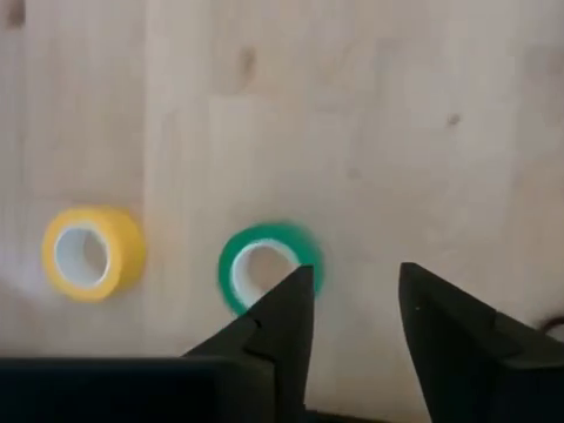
the 3d offset from hand to the yellow tape near (86, 281) in hand frame
I need it in cm. Round it.
left: 16 cm / down: 7 cm / forward: 12 cm
From the wrist camera view, how far is the green tape roll near (284, 236) from the fingertips (cm)? Round it.
13 cm
